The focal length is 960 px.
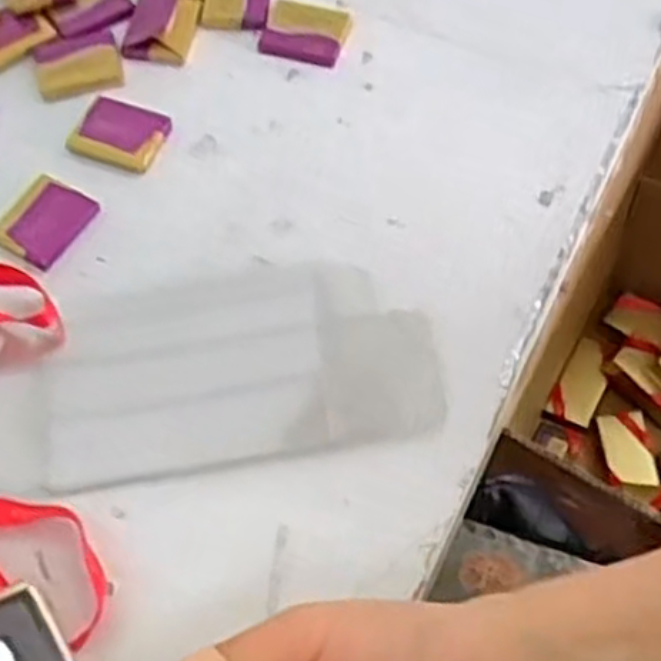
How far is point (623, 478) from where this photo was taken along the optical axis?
3.574 feet

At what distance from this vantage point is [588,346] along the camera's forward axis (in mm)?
1182

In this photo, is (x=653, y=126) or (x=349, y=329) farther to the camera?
(x=653, y=126)

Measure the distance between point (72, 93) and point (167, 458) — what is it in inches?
7.96

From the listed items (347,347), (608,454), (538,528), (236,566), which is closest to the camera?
(236,566)

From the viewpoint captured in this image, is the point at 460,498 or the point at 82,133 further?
the point at 82,133

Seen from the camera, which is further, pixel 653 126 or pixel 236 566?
pixel 653 126

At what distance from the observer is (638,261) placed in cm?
118.4

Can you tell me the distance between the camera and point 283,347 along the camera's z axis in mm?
410

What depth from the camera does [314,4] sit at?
1.673ft

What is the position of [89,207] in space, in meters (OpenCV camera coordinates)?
(-0.108, -0.054, 0.455)

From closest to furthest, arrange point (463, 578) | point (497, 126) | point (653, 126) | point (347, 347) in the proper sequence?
point (347, 347), point (497, 126), point (463, 578), point (653, 126)

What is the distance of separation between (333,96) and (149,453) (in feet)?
0.652

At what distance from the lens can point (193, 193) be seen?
45.9 cm

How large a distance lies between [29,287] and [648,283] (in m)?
0.941

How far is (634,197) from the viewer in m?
1.093

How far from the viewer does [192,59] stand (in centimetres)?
49.8

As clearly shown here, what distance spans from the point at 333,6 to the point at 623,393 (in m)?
0.776

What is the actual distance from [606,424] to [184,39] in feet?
2.571

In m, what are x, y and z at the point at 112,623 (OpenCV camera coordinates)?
(-0.081, 0.108, 0.355)

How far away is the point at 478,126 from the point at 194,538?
23.4 cm

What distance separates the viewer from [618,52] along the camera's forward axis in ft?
1.575

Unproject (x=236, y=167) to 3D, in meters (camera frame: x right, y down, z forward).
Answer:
(-0.043, -0.075, 0.466)
